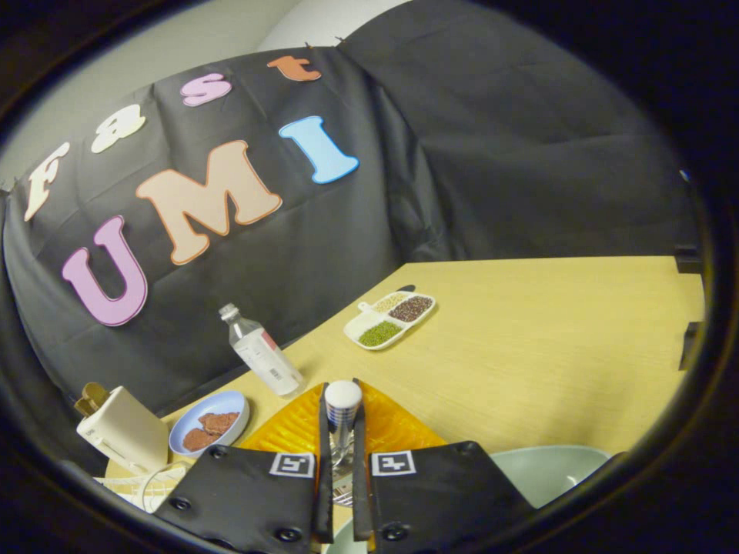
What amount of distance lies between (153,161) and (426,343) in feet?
3.027

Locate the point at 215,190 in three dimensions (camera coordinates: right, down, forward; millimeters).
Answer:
(-448, -306, 609)

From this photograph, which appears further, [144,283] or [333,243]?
[333,243]

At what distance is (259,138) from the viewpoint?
26.10 inches

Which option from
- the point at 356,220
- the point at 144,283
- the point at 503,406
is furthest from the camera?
the point at 356,220

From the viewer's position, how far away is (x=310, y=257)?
767 millimetres

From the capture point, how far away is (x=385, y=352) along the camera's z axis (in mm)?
392

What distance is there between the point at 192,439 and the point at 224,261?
21.54 inches

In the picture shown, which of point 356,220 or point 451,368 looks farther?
point 356,220

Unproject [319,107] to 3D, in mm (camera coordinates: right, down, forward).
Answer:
(-170, -774, 762)

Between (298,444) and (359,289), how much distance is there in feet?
2.475

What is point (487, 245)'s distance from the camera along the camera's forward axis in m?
0.957

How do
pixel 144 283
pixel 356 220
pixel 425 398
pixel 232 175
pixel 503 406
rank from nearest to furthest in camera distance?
pixel 503 406 → pixel 425 398 → pixel 144 283 → pixel 232 175 → pixel 356 220

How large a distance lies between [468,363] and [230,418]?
1.292 ft

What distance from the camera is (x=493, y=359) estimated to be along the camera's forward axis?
0.272m

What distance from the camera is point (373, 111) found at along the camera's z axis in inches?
33.36

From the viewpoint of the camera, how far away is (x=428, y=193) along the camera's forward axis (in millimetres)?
939

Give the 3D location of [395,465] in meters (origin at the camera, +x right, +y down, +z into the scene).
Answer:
(0.010, 0.068, 0.058)

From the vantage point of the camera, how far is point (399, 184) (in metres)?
0.913

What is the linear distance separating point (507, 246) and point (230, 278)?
0.988m

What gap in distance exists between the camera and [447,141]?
2.678ft

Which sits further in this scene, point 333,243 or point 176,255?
point 333,243

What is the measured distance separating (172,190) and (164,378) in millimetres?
674
